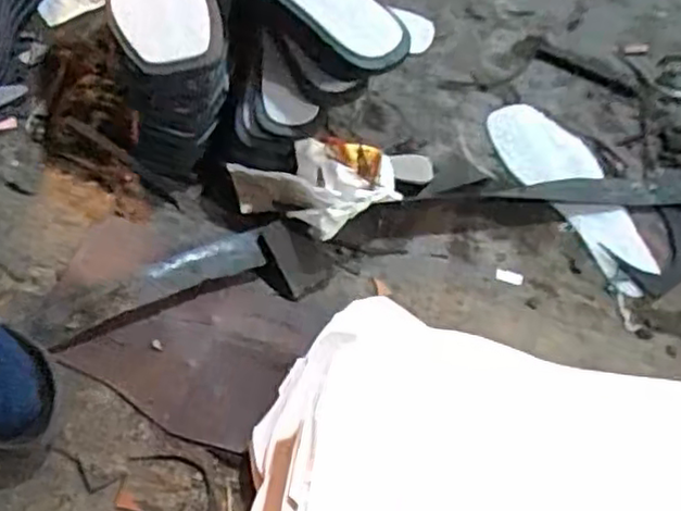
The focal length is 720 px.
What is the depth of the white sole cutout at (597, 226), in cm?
75.3
